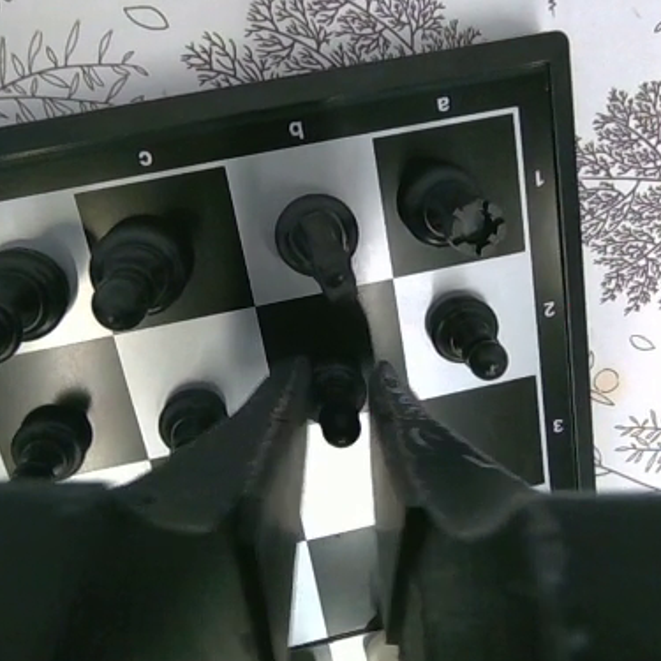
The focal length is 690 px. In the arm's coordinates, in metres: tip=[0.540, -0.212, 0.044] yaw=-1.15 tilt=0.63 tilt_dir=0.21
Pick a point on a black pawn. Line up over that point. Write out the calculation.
Black pawn: pixel (339, 395)
Where the gripper would land: (331, 362)
Offset right in the image: about 0.001 m
Offset up in the image: about -0.005 m
Image right, in the arm's axes = (cos(yaw), sin(yaw)) = (cos(-1.15), sin(-1.15)) = (0.408, -0.913)
Image up, in the arm's axes = (-sin(yaw), cos(yaw)) = (0.913, 0.408)
Move = offset right * image right + offset up * image up = 0.001 * (0.408, -0.913) + (-0.005) * (0.913, 0.408) = (-0.004, -0.003) m
Goal = tip + move = (0.540, -0.212) + (-0.004, -0.003) = (0.536, -0.215) m
Length of the move = sqrt((-0.004)^2 + (-0.003)^2) = 0.005 m
Already lined up (within 0.02 m)? 0.005 < 0.02, so yes
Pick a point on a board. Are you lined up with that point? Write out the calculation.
Board: pixel (566, 208)
Where the gripper would land: (331, 362)
Offset right in the image: about 0.055 m
Offset up in the image: about 0.035 m
Image right, in the arm's axes = (cos(yaw), sin(yaw)) = (cos(-1.15), sin(-1.15)) = (0.408, -0.913)
Image up, in the arm's axes = (-sin(yaw), cos(yaw)) = (0.913, 0.408)
Move = offset right * image right + offset up * image up = 0.055 * (0.408, -0.913) + 0.035 * (0.913, 0.408) = (0.054, -0.036) m
Goal = tip + move = (0.540, -0.212) + (0.054, -0.036) = (0.594, -0.248) m
Length of the move = sqrt(0.054^2 + (-0.036)^2) = 0.065 m
Lined up (within 0.02 m)? 0.065 >= 0.02, so no
